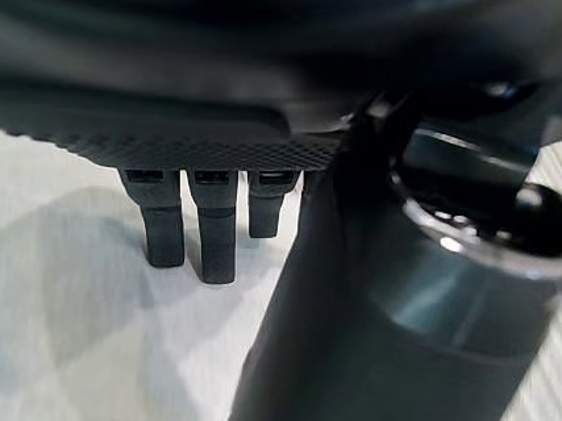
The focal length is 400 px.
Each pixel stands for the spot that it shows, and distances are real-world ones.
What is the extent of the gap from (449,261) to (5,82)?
0.073 metres

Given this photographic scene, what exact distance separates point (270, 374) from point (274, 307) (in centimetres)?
1.4

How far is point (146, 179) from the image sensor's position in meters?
0.120

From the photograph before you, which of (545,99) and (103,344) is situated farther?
(103,344)

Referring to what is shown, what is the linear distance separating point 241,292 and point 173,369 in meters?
0.044

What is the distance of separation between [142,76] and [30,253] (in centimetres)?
13.4

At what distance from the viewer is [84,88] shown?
0.204 ft

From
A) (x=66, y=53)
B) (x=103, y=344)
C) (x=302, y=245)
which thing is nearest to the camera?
(x=66, y=53)

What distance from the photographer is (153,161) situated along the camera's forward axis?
0.098 metres

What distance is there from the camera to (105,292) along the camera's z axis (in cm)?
16.5

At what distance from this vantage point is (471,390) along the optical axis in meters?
0.063

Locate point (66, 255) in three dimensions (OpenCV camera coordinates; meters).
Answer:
(-0.091, 0.019, 0.164)

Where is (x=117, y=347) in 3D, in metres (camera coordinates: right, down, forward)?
(-0.066, 0.056, 0.158)

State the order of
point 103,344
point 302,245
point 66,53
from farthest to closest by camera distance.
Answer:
point 103,344 → point 302,245 → point 66,53

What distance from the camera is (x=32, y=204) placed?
167mm

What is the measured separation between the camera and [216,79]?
0.197 feet

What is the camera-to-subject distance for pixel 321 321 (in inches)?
2.98

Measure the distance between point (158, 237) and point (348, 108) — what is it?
114 mm

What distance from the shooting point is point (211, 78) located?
60mm

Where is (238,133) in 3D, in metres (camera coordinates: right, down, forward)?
(-0.008, -0.015, 0.079)

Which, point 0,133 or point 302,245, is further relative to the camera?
point 0,133

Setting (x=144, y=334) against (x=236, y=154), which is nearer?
(x=236, y=154)

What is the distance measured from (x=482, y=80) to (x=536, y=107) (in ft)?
0.033
